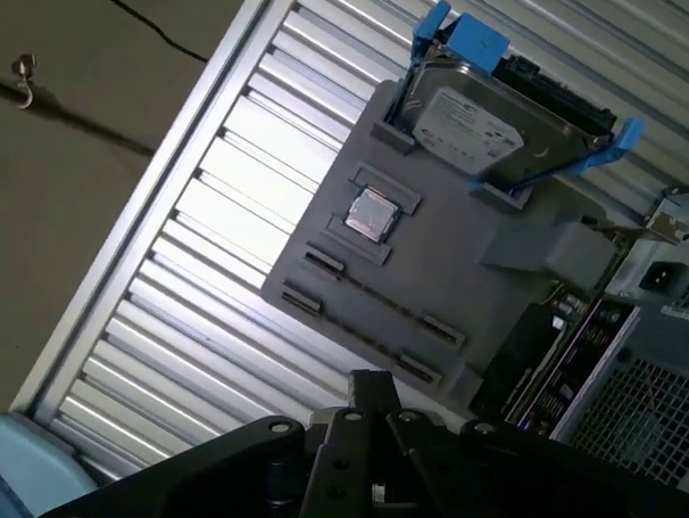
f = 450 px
Please compute the straight-line distance between the point at 57,458 and the fixture at 474,274. [cm] Roughly is fine. Use a full sentence.
The vector from the point at 57,458 to the fixture at 474,274 has a length of 36cm.
Estimate the distance from the camera to the point at 57,458. [cm] Roughly is fine. Use a full sentence.
The distance from the camera to the point at 57,458 comes out to 35cm.
depth from camera for the point at 223,120
[cm] Roughly is fine. Use a full sentence.
Relative to the camera, the point at 223,120 sits at a depth of 37cm.
Is the fixture at 474,274 at less than 20cm from the camera? Write 1 for yes and 0 for no.
0
how far apart the small square chip at 372,215 and the point at 179,388
[cm] Roughly is fine. Use a full sentence.
distance from the small square chip at 372,215 to the point at 179,388 is roughly 22cm
How far into the scene is the small square chip at 372,215, counting from the camera in cm? Roughly is fine. Use a full sentence.
In camera coordinates, the small square chip at 372,215 has a depth of 35cm.
Is distance camera to the point at 235,346 smaller than 90cm? Write 1 for yes and 0 for no.
1
